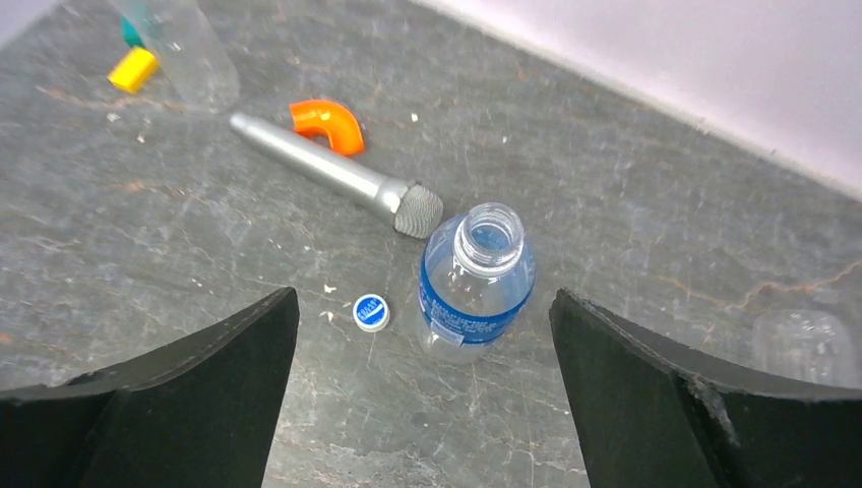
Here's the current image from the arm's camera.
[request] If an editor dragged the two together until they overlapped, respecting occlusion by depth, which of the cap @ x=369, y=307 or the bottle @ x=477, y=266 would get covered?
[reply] the cap
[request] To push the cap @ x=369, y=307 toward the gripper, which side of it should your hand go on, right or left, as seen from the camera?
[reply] left
